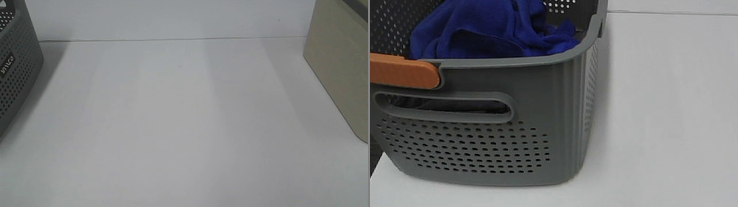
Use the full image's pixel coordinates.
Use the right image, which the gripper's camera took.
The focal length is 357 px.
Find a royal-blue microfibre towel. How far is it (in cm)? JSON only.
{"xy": [485, 24], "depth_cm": 48.5}
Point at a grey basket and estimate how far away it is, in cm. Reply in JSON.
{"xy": [500, 141], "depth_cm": 35.3}
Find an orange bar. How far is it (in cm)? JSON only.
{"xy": [394, 70], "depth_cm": 27.4}
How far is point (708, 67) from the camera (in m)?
0.58
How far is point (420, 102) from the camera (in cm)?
38.1
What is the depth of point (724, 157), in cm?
46.0
